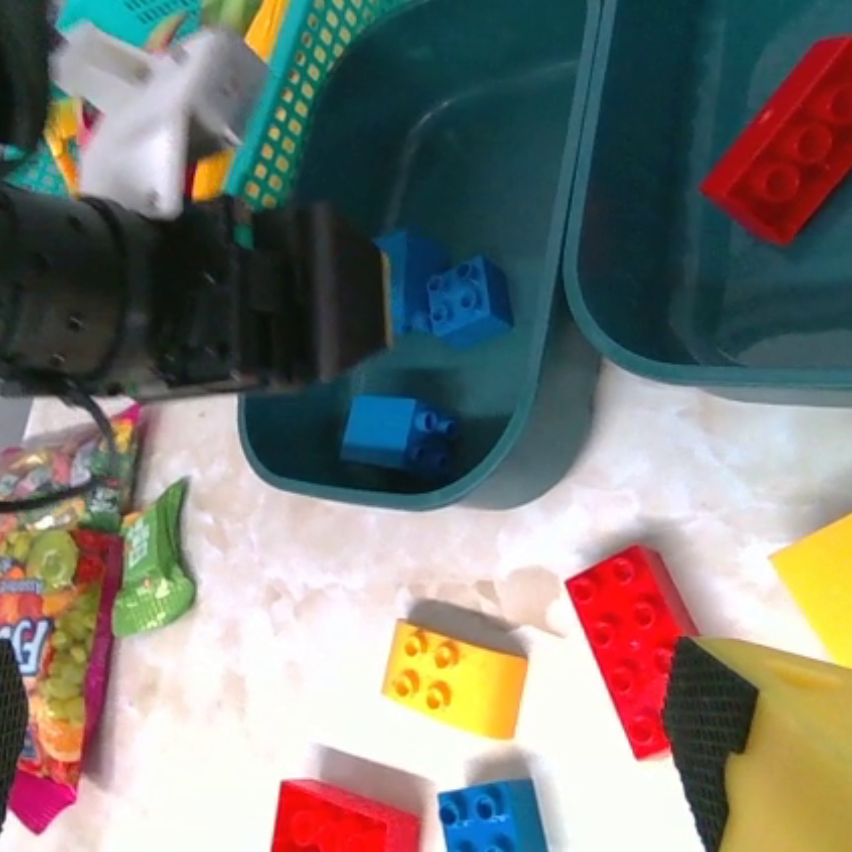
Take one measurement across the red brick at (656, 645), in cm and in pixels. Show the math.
Actual span ≈ 3.5 cm
Opposite edges: (598, 670), (695, 630)
Apparent span = √((695 - 598)² + (670 - 630)²) = 105 px
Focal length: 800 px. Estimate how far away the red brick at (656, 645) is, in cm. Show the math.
Depth = focal length · actual span / apparent span = 800 · 3.5 / 105 = 26.7 cm
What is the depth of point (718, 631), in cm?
26.8
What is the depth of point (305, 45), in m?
0.40
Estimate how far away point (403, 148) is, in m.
0.44
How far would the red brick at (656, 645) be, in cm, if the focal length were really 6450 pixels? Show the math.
Depth = focal length · actual span / apparent span = 6450 · 3.5 / 105 = 215.0 cm
